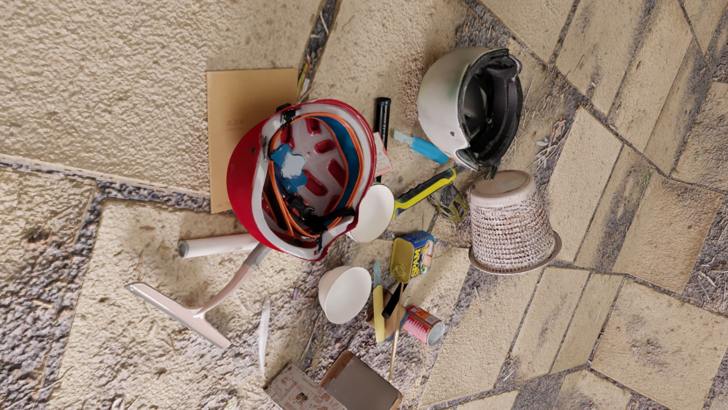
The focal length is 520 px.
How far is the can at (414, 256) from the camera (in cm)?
115.6
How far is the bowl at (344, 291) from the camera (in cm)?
100.8
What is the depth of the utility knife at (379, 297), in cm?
112.4
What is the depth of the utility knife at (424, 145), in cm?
107.5
